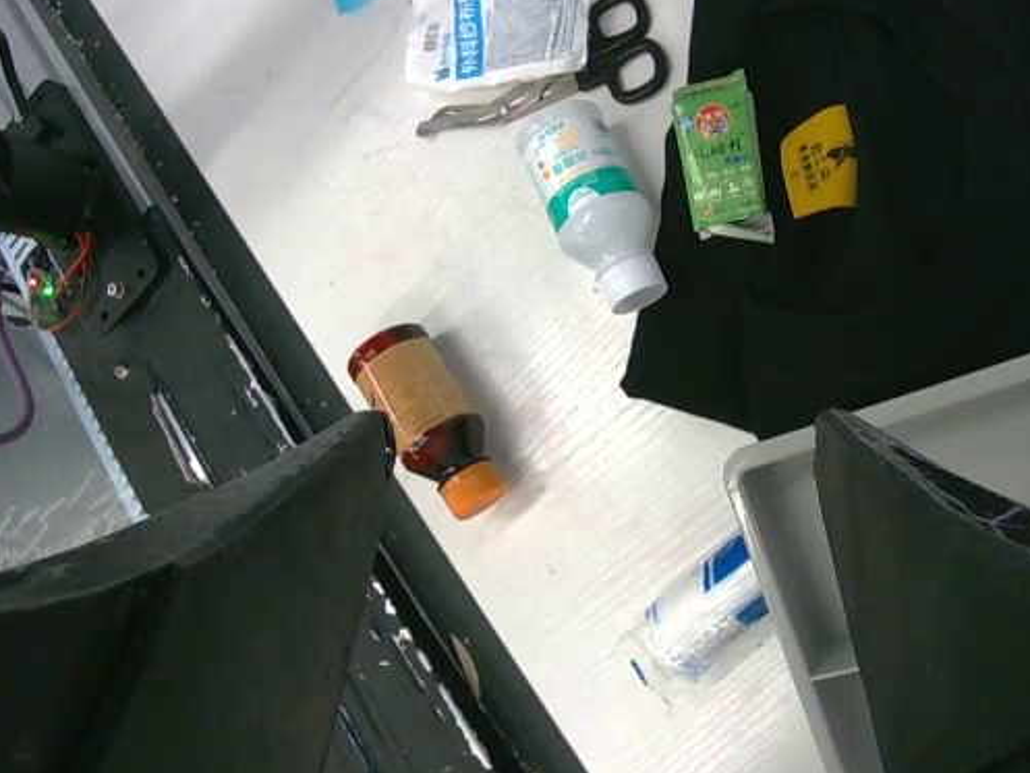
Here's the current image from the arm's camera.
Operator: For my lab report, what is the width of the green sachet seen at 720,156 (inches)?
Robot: Around 1.3 inches across.
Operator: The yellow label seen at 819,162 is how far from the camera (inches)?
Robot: 13.1 inches from the camera.
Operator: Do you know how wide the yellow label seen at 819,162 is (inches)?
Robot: About 1.2 inches, judging by the image.
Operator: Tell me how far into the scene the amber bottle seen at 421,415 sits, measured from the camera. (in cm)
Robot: Roughly 38.8 centimeters from the viewpoint.
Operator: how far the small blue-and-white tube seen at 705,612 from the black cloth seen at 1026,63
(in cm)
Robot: It comes to 25.8 centimeters.
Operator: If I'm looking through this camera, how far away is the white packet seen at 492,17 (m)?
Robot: 0.427 meters from the camera.
